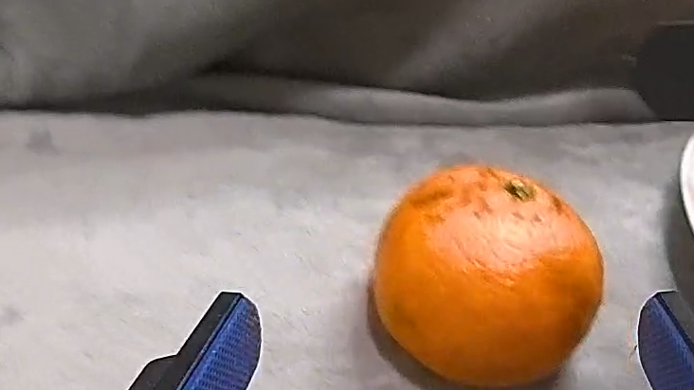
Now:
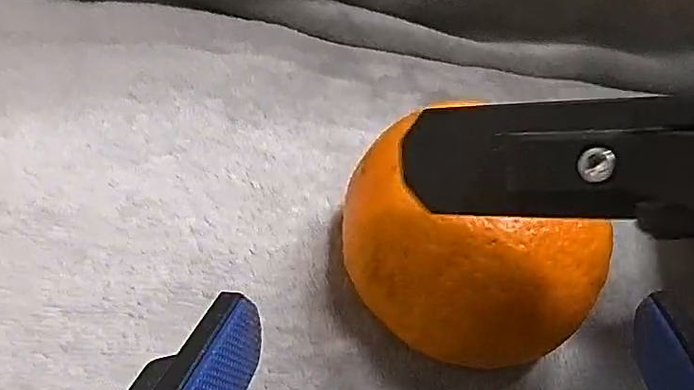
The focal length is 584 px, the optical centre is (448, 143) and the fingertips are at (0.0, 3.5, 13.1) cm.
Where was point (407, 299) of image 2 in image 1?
[424, 334]
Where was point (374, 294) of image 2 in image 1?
[401, 333]
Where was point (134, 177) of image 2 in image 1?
[199, 261]
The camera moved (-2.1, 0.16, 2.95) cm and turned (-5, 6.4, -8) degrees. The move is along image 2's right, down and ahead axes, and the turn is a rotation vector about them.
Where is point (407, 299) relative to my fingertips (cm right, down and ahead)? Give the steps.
In image 1: (424, 334)
Lens distortion: small
Without the rotation = (424, 334) rotated by (5, -6.4, 8) degrees = (337, 272)
Disparity in x = 337 − 407 = -70 px
Pixels from centre = 337 − 448 = -111 px
Depth = (focal length × move right − pixels from centre × move ahead) / disparity = (584 × (-2.1) − (-111) × 2.95) / (-70) = (-1226.4 − (-327.45)) / (-70) = -898.95 / (-70) = 12.8 cm
Right of the camera ≈ -0.9 cm
Down from the camera ≈ 3.6 cm
Offset = (right, down, depth) − fingertips = (-0.9, 3.6, 12.8) − (0.0, 3.5, 13.1) = (-0.9, 0.1, -0.3) cm
Between the fingers? yes
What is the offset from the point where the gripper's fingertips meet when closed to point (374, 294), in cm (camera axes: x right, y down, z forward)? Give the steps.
In image 1: (401, 333)
Lens distortion: small
Without the rotation = (401, 333) rotated by (5, -6.4, 8) degrees = (314, 268)
Disparity in x = 314 − 374 = -60 px
Pixels from centre = 314 − 448 = -134 px
Depth = (focal length × move right − pixels from centre × move ahead) / disparity = (584 × (-2.1) − (-134) × 2.95) / (-60) = (-1226.4 − (-395.3)) / (-60) = -831.1 / (-60) = 13.9 cm
Right of the camera = (x − centre x) × depth / focal length = (374 − 448) × 13.9 / 584 = -1.8 cm
Down from the camera = (y − centre y) × depth / focal length = (294 − 143) × 13.9 / 584 = 3.6 cm
Offset = (right, down, depth) − fingertips = (-1.8, 3.6, 13.9) − (0.0, 3.5, 13.1) = (-1.8, 0.1, 0.8) cm
Between the fingers? maybe
